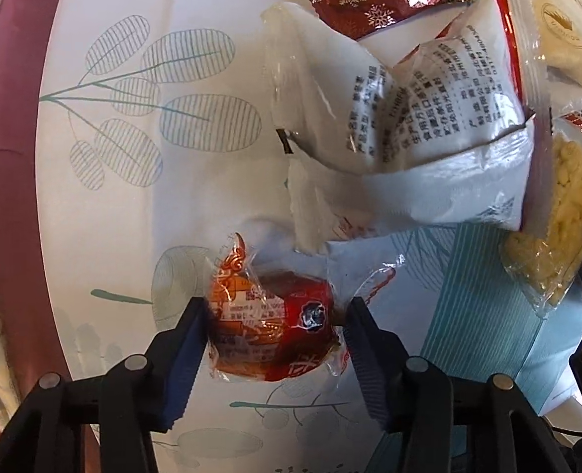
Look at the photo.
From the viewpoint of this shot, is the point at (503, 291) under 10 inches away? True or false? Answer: true
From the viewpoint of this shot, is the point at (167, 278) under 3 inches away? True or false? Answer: false
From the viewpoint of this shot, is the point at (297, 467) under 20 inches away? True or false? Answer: true
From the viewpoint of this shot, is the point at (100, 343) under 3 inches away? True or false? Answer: false
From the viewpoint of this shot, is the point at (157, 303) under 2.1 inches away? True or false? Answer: false
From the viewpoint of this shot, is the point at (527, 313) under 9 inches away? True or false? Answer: true
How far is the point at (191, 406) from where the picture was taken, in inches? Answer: 5.5 inches
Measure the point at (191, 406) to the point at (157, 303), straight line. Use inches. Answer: 2.6 inches
